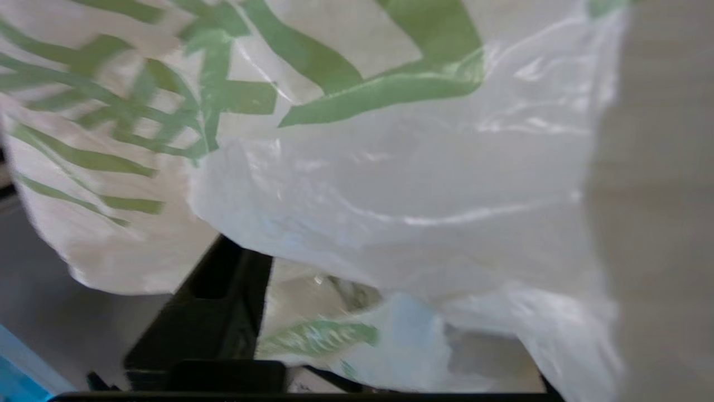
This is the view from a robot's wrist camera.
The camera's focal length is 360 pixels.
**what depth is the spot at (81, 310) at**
29.4 inches

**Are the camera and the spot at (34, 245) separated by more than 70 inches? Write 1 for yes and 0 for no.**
0

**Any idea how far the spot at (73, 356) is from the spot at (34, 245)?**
10.0 inches

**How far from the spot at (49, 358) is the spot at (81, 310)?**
4.1 inches

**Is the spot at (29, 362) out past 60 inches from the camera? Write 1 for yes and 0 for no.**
0

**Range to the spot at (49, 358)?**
28.3 inches

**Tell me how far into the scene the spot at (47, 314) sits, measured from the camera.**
27.8 inches

